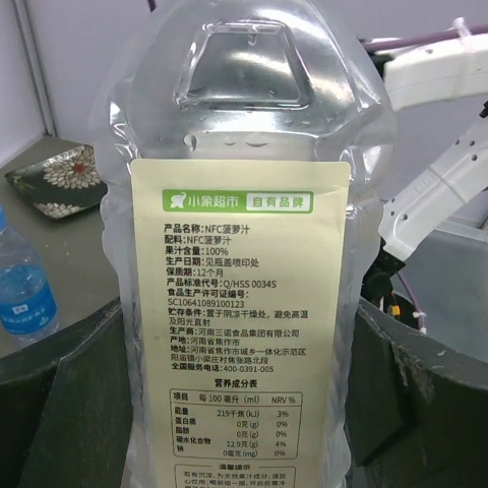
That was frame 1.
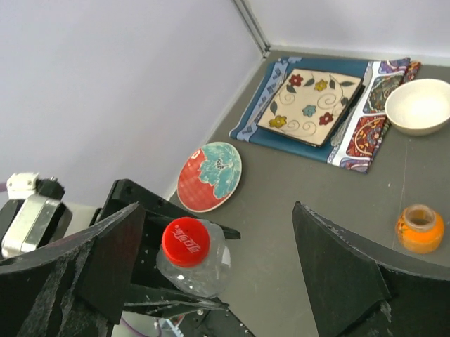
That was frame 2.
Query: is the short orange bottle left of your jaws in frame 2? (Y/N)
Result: N
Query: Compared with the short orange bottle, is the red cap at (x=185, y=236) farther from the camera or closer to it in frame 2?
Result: closer
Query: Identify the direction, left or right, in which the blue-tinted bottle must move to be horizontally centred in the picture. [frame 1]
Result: right
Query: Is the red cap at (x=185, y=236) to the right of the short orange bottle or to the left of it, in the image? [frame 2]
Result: left
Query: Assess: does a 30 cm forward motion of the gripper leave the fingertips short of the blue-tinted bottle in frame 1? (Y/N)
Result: N
